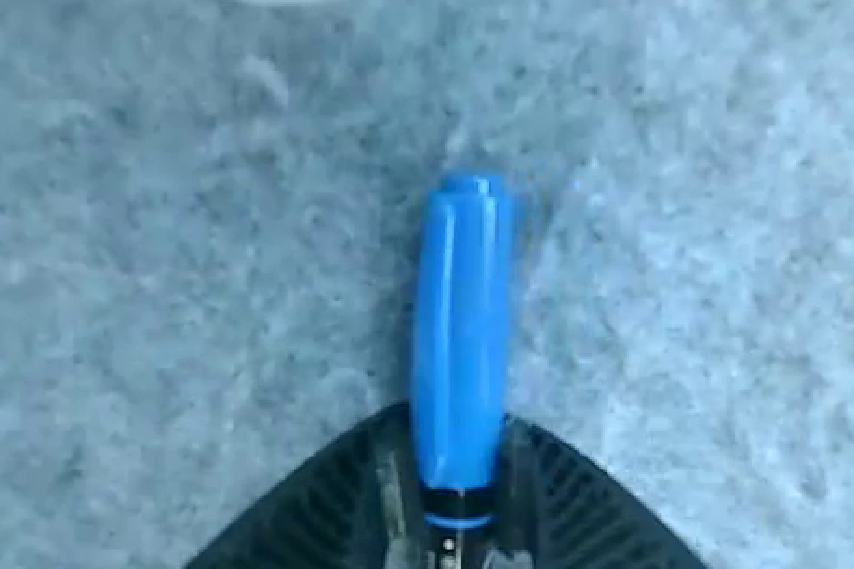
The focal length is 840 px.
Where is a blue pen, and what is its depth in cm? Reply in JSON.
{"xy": [458, 300], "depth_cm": 10.3}
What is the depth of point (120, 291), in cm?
11.5
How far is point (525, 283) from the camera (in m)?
0.12
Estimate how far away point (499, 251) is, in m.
0.11
